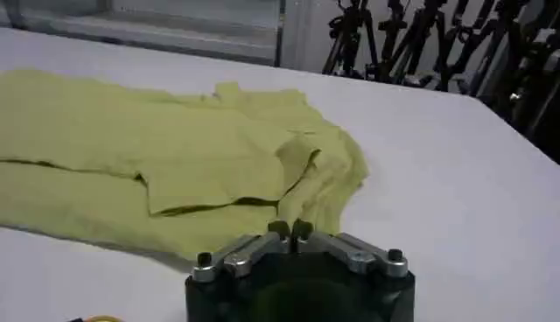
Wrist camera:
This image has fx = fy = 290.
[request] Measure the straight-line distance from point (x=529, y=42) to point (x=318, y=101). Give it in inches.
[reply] 36.2 inches
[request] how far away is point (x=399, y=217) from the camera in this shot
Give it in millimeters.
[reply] 260 millimeters
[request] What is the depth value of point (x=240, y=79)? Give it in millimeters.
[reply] 532 millimeters
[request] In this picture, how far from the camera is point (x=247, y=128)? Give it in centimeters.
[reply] 35.0 centimeters
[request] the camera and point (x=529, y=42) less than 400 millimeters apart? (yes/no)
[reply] No
